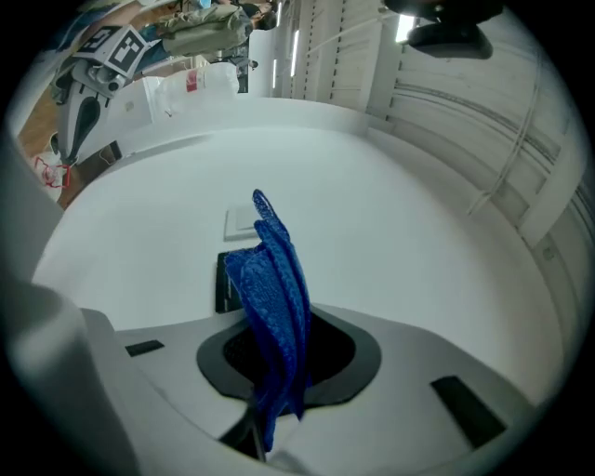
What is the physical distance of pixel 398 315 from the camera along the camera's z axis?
0.15 m

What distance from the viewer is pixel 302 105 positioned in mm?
954

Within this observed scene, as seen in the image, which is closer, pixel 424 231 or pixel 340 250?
pixel 340 250

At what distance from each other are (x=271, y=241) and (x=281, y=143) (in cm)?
73.8

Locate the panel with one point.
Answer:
[227, 280]

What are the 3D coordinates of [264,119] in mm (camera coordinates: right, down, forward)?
(-276, -961, 952)

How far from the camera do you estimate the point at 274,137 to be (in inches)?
29.25

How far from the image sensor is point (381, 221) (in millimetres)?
292

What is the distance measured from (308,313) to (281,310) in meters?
0.02

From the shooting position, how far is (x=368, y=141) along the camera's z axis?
3.502 feet

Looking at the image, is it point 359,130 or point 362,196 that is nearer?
point 362,196

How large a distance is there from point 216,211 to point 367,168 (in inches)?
23.06

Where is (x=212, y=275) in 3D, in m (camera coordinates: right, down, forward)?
(-0.118, 0.056, 0.173)

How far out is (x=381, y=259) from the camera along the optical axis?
0.22 meters

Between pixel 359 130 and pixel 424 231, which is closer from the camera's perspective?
pixel 424 231

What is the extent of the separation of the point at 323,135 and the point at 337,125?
0.40 metres

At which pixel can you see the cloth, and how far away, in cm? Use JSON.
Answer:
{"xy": [275, 297], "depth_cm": 7.0}

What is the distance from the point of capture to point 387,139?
97.9cm

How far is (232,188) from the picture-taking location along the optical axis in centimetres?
32.7
